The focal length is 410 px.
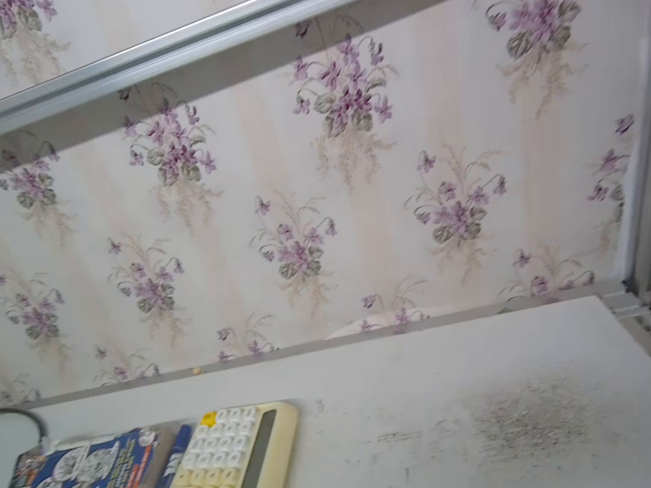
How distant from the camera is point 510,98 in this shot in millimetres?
494

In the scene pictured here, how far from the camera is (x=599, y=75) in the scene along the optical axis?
0.48 metres

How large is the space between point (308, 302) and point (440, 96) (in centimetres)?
30.9

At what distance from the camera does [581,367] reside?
43.6cm

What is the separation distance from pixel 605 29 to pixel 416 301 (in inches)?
13.94

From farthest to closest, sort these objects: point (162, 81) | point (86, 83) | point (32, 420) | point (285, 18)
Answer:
point (32, 420)
point (162, 81)
point (86, 83)
point (285, 18)

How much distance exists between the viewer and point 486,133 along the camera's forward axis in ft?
1.68

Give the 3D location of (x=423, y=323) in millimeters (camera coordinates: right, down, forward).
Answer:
(139, 108, 586)

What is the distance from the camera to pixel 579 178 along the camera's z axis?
52.3 cm

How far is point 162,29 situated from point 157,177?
0.17 m

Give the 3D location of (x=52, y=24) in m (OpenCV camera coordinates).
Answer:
(-0.322, -0.237, 0.495)

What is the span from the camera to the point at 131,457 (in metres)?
0.45

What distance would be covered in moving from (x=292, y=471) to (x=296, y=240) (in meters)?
0.28

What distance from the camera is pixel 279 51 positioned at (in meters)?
0.49

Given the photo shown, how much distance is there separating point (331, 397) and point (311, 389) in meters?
0.03

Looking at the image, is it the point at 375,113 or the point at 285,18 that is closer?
the point at 285,18

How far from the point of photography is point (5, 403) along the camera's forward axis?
0.70 meters

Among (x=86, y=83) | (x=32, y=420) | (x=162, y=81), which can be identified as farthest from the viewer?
(x=32, y=420)

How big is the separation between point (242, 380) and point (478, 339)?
318 mm

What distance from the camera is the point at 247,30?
427mm

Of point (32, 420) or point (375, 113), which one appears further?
point (32, 420)

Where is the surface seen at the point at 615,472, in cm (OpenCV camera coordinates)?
(24.2, 17.9, 33.8)
